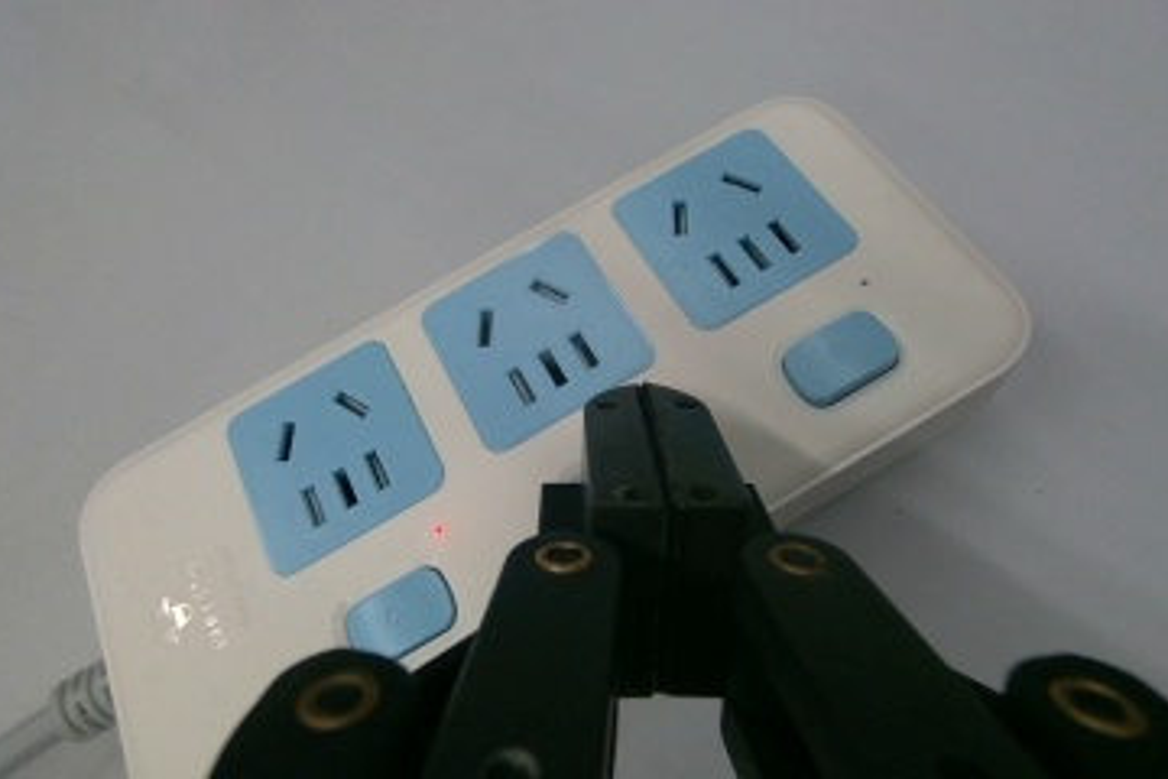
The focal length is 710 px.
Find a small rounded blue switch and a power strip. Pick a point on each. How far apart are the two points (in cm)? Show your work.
Small rounded blue switch: at (848, 352), depth ≈ 11.6 cm
Power strip: at (757, 280), depth ≈ 12.4 cm
Gap in the image plane ≈ 1.8 cm
Depth gap = 12.4 - 11.6 = 0.8 cm
Distance = sqrt(gap in the image plane^2 + depth gap^2) = sqrt(1.8^2 + 0.8^2) = 2.0 cm
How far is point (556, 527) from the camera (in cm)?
8.3
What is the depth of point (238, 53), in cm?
21.8
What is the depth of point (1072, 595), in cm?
12.4
